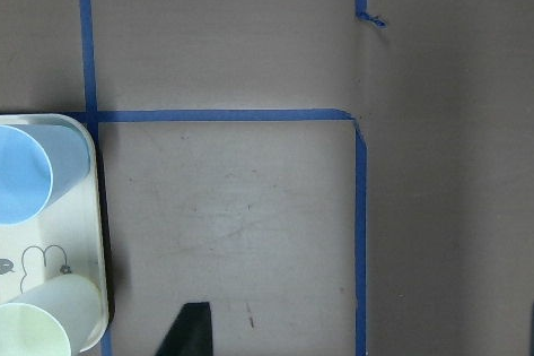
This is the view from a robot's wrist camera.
Question: Vertically, in the gripper's view, how far is the white IKEA cup at 31,337 from the jaws' center line in m?
Answer: down 0.169 m

Question: Report the distance the white IKEA cup at 31,337 lies ahead of the fingertips along the gripper's heading. Use m.
Answer: around 0.291 m

Question: right shift needed to reach the white IKEA cup at 31,337? True or false?
Answer: false

